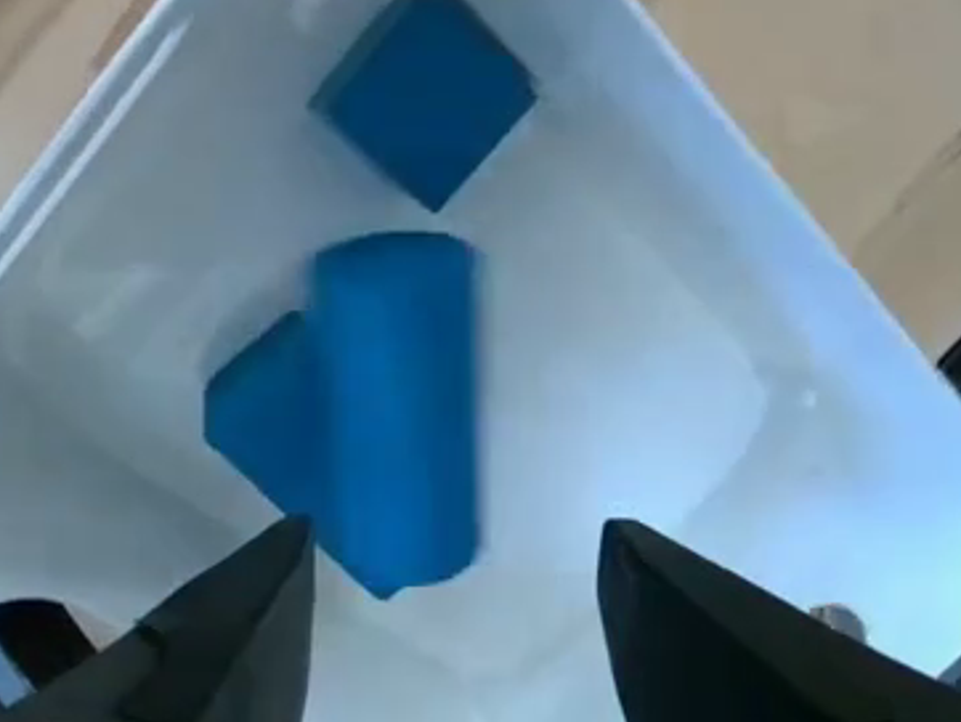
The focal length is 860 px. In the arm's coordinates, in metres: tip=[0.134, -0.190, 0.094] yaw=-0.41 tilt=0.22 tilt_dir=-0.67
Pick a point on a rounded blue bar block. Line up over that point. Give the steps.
Rounded blue bar block: pixel (399, 433)
Spot straight below the gripper: (365, 367)
Gap right in the image ≈ 0.006 m
Gap up in the image ≈ -0.015 m
Image right, in the arm's axes = (cos(yaw), sin(yaw)) = (cos(-0.41), sin(-0.41)) = (0.917, -0.399)
Image up, in the arm's axes = (-sin(yaw), cos(yaw)) = (0.399, 0.917)
Move = gap right * image right + gap up * image up = 0.006 * (0.917, -0.399) + (-0.015) * (0.399, 0.917) = (0.000, -0.016) m
Target = tip + move = (0.134, -0.190) + (0.000, -0.016) = (0.134, -0.206) m
Distance to move = sqrt(0.000^2 + (-0.016)^2) = 0.016 m
Lined up already (within 0.02 m)? 0.016 < 0.02, so yes
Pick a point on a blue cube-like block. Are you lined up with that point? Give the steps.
Blue cube-like block: pixel (426, 91)
Spot straight below the gripper: (365, 367)
Gap right in the image ≈ 0.014 m
Gap up in the image ≈ 0.052 m
Image right, in the arm's axes = (cos(yaw), sin(yaw)) = (cos(-0.41), sin(-0.41)) = (0.917, -0.399)
Image up, in the arm's axes = (-sin(yaw), cos(yaw)) = (0.399, 0.917)
Move = gap right * image right + gap up * image up = 0.014 * (0.917, -0.399) + 0.052 * (0.399, 0.917) = (0.034, 0.042) m
Target = tip + move = (0.134, -0.190) + (0.034, 0.042) = (0.168, -0.148) m
Distance to move = sqrt(0.034^2 + 0.042^2) = 0.054 m
Lined up (within 0.02 m)? 0.054 >= 0.02, so no
